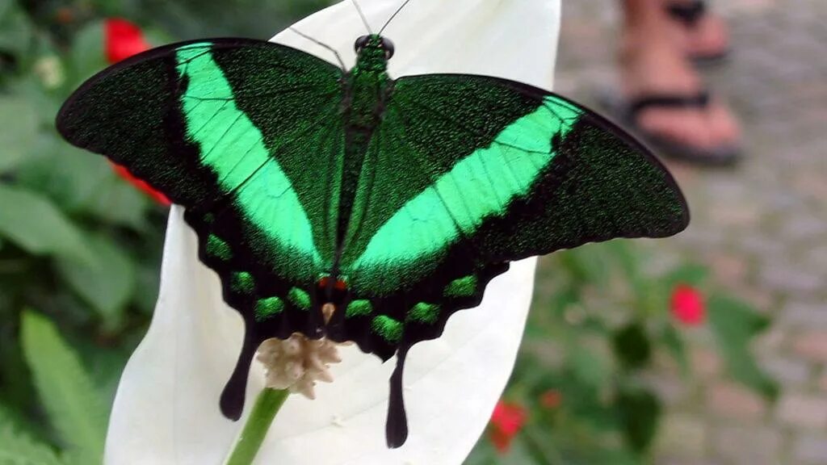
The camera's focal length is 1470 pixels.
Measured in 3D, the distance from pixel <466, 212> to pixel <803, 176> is 4ft.
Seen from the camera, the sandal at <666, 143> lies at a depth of 5ft.
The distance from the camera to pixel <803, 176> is 5ft.
